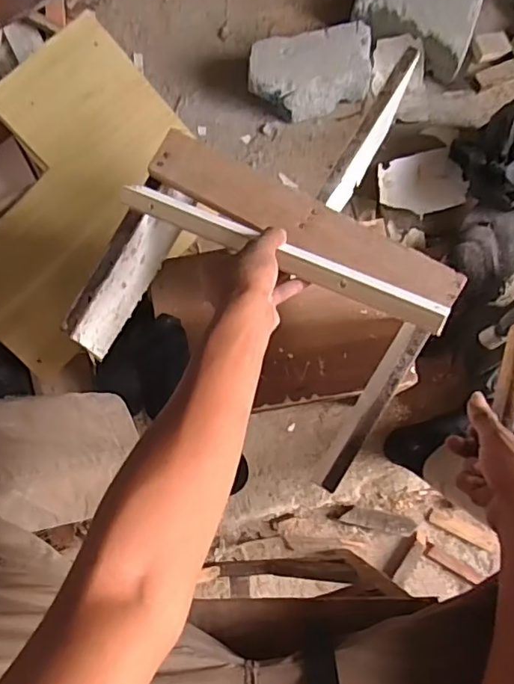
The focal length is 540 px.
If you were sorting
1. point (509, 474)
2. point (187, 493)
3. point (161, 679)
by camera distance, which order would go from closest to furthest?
1. point (187, 493)
2. point (161, 679)
3. point (509, 474)

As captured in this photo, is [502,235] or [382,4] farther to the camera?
[382,4]

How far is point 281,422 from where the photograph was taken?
920 mm

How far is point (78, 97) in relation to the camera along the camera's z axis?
3.009 feet

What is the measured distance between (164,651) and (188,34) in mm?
1103

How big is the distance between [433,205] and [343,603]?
27.49 inches

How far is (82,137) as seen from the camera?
913mm

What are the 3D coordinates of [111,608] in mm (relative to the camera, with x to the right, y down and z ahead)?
(-76, 140, 259)

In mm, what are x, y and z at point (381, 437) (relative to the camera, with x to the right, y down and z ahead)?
(204, 166, 923)

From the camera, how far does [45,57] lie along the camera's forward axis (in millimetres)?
905

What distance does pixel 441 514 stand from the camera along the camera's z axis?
3.024 ft

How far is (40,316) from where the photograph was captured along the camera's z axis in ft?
2.848

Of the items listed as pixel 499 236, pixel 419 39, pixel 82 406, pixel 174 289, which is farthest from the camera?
pixel 419 39

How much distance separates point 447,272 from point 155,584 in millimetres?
430

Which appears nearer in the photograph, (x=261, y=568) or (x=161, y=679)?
(x=161, y=679)

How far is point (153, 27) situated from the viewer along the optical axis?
43.27 inches

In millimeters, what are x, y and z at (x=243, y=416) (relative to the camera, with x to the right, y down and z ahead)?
(-11, 57, 405)

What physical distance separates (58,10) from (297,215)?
792mm

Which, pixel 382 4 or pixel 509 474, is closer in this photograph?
pixel 509 474

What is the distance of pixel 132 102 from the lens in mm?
940

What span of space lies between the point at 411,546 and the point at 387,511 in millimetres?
68

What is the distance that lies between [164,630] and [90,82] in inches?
35.05

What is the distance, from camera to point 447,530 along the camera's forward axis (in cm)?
91.5
